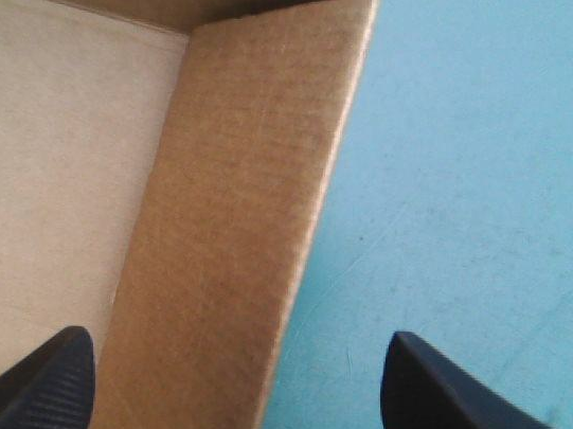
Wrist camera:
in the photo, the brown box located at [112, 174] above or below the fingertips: above
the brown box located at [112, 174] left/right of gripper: left
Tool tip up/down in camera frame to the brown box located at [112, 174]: up
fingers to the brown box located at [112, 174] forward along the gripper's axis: 13.3 centimeters
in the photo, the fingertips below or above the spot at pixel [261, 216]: below
